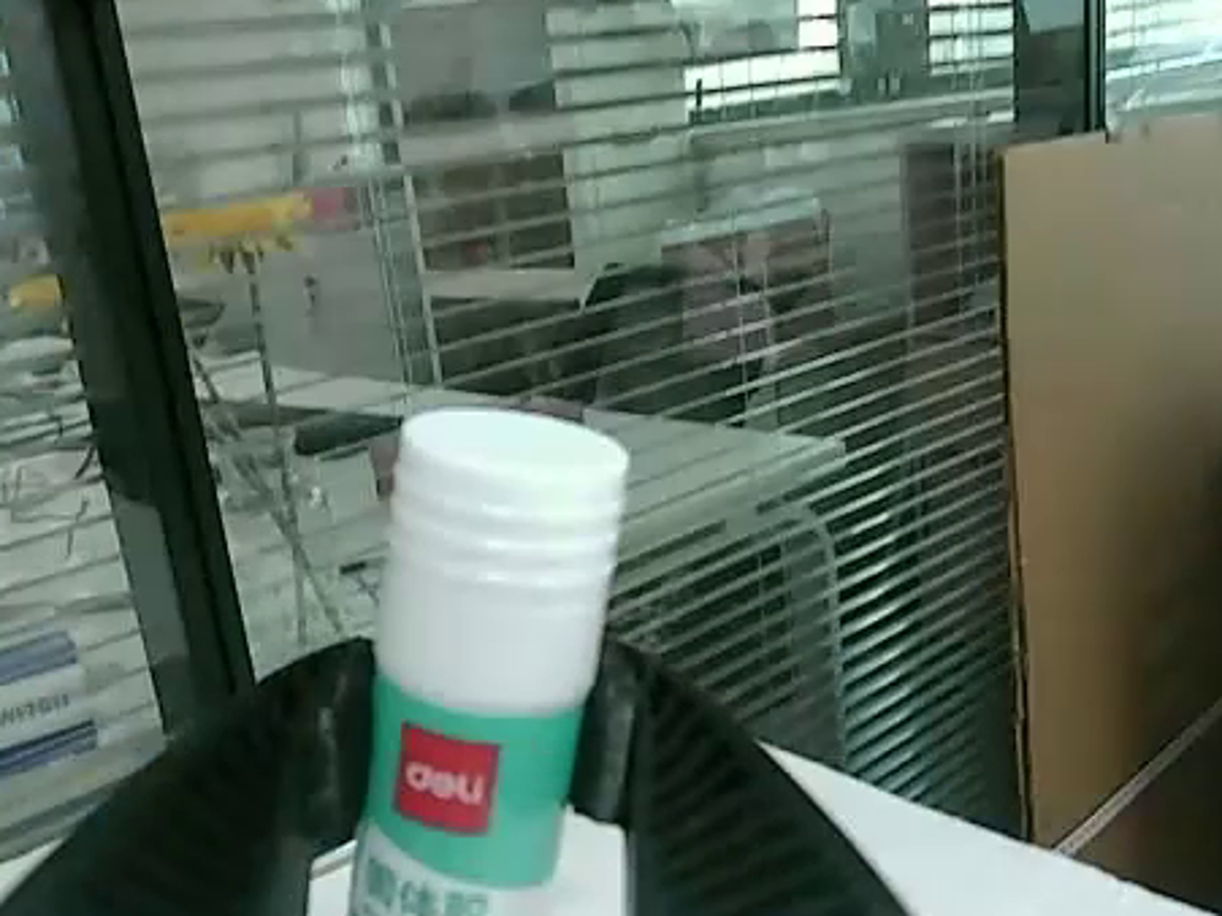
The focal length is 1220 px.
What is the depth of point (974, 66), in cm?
114.7
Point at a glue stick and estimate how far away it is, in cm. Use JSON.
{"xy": [508, 497], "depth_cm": 12.0}
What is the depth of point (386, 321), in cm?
80.9
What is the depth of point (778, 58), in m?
1.000
